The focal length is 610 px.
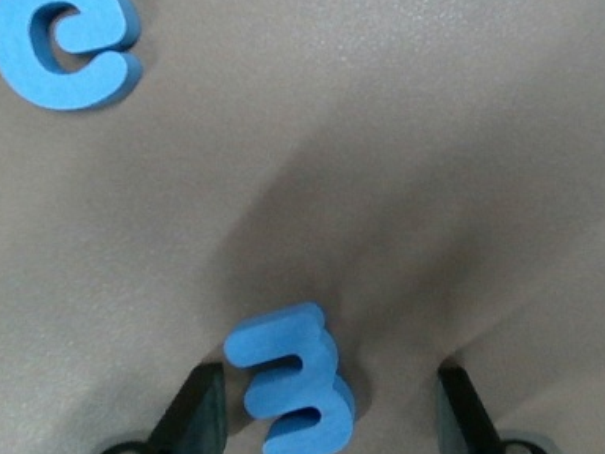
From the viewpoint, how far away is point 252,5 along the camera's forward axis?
13.6 cm

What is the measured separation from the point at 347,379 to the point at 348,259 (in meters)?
0.031

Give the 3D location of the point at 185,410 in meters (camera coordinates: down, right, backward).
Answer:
(0.040, -0.025, -0.141)

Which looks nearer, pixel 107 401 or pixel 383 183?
pixel 383 183

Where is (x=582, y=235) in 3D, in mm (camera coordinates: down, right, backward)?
(2, 66, -138)

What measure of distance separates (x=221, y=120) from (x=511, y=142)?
67 mm

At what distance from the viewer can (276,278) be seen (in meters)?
0.151

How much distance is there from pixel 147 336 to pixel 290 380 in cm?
3.8

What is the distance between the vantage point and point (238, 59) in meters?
0.139

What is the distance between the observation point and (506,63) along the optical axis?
0.131 metres

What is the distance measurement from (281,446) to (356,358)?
28mm

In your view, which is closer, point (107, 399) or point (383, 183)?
point (383, 183)

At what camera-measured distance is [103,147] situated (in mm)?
149

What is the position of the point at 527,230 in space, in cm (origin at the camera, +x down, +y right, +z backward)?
(0.1, 5.3, -14.0)

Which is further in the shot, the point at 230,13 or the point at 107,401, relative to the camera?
the point at 107,401

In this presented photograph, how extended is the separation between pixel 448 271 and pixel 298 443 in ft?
0.181

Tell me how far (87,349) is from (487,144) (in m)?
0.110

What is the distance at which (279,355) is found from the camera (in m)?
0.148

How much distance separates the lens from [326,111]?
0.458 ft

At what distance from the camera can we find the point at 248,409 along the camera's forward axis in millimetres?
153

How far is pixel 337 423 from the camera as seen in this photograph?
151mm
